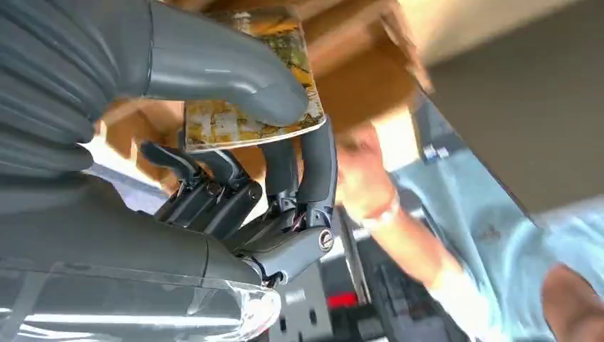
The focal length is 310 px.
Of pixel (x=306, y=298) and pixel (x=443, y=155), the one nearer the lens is pixel (x=443, y=155).
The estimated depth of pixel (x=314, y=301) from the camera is 101.7 centimetres.
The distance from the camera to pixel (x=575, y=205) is 15.7 centimetres.
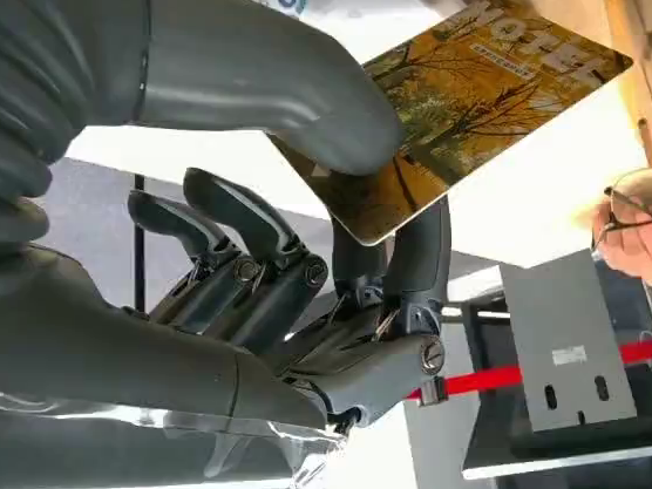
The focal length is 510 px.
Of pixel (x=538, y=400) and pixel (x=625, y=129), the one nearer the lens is pixel (x=625, y=129).
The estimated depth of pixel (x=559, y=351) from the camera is 100.6 centimetres.
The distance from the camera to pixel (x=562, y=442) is 94.4 centimetres.
